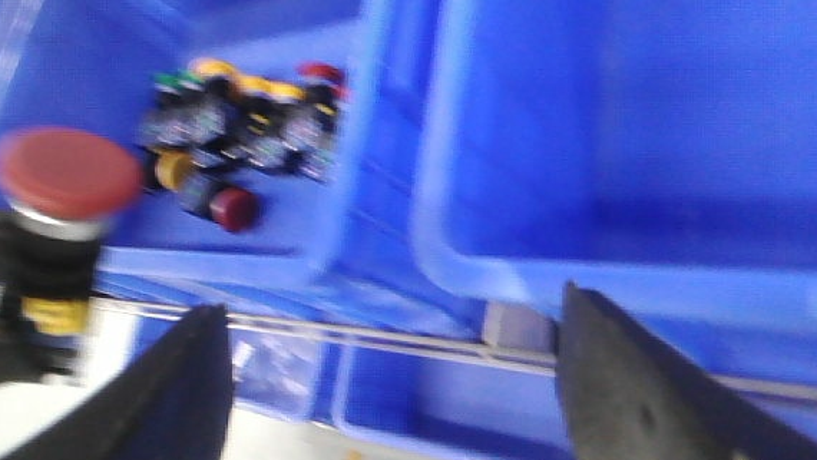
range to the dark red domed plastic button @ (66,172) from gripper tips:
128 mm
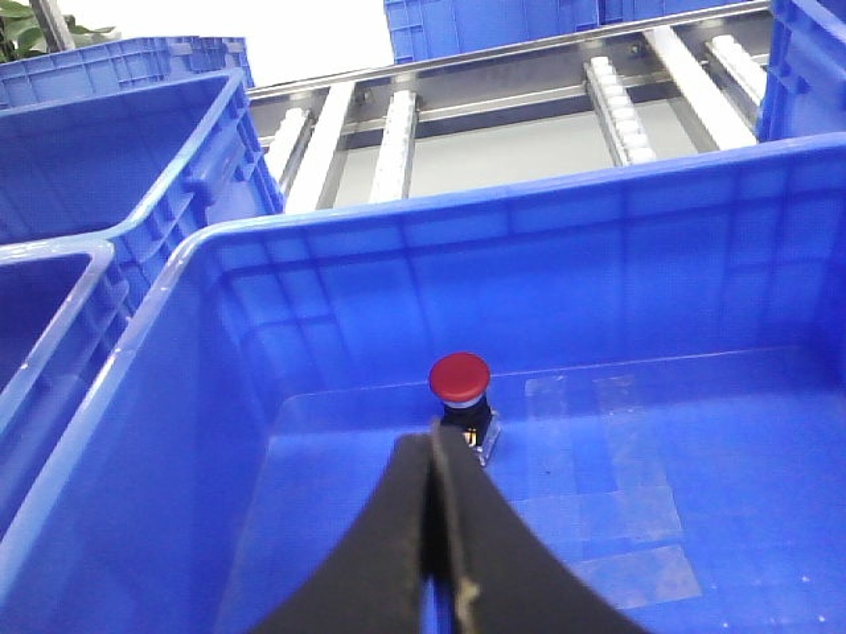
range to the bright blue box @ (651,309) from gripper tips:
368 mm
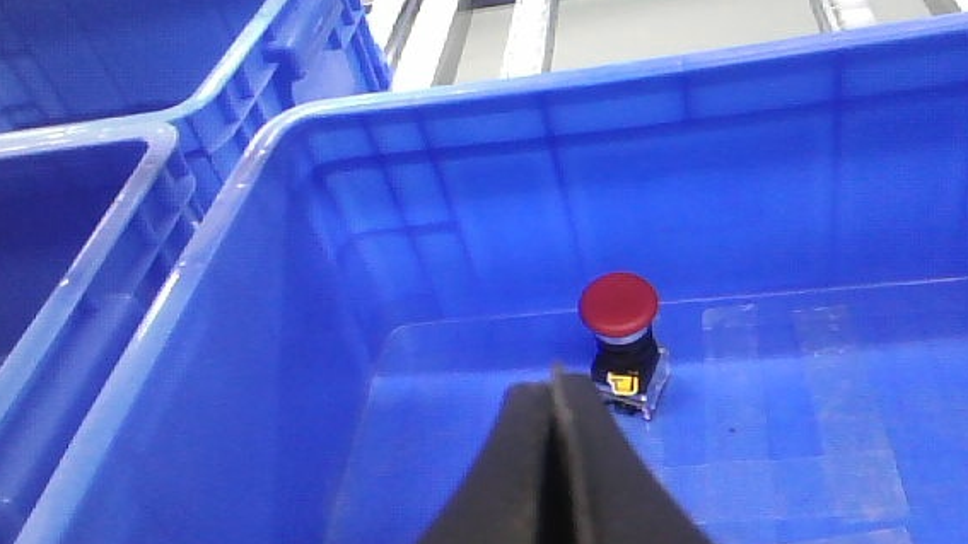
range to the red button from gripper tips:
292 mm
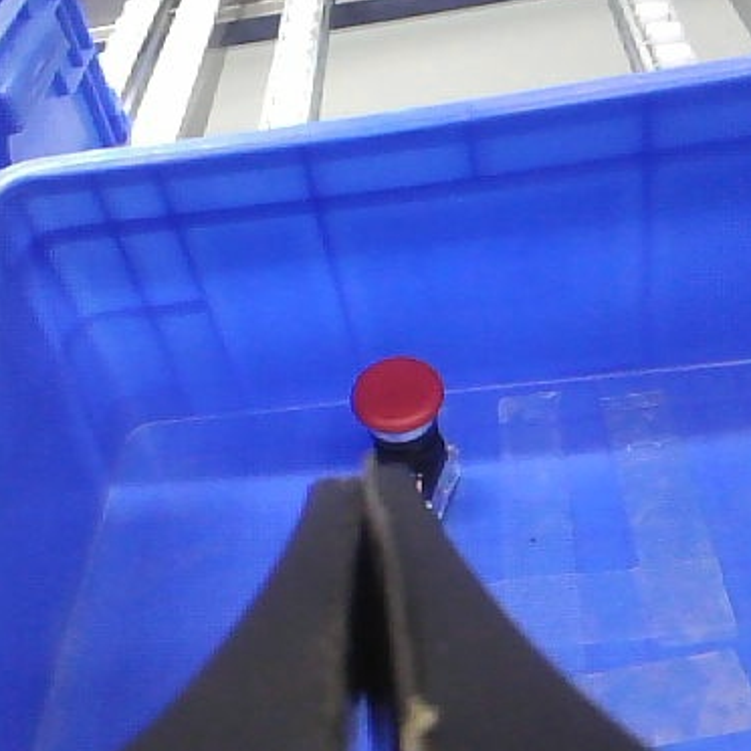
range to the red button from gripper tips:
293 mm
